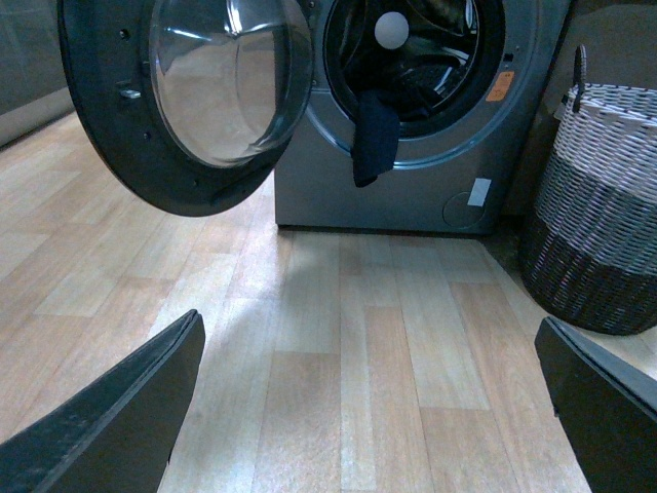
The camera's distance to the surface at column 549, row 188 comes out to 892 mm.
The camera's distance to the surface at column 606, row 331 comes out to 880 mm.
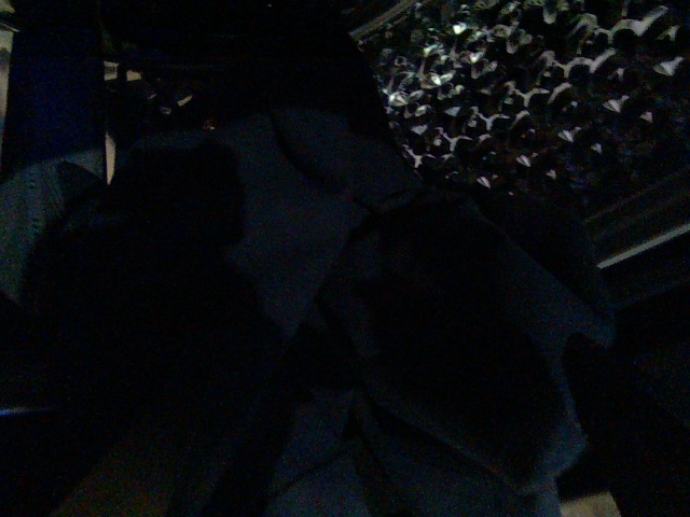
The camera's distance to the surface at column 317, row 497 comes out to 154 mm.
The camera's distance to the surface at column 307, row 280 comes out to 180 mm.
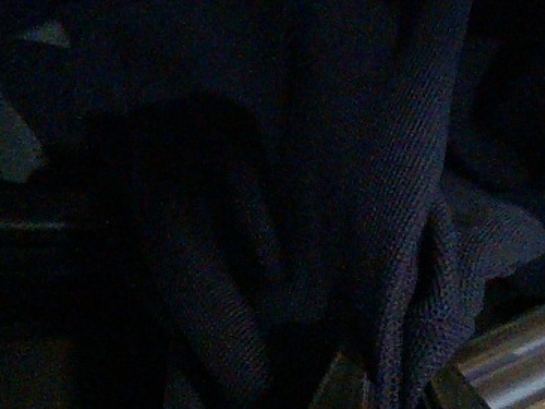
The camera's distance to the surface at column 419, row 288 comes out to 83 mm.
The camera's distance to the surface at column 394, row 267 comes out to 81 mm.
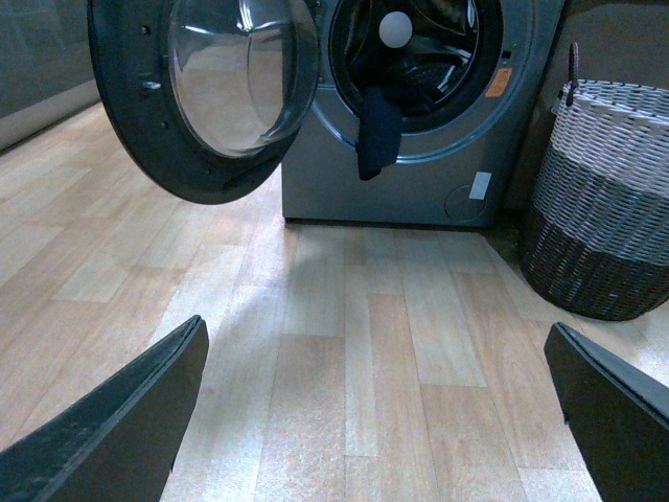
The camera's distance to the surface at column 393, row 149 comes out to 968 mm.
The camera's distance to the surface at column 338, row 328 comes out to 850 mm.
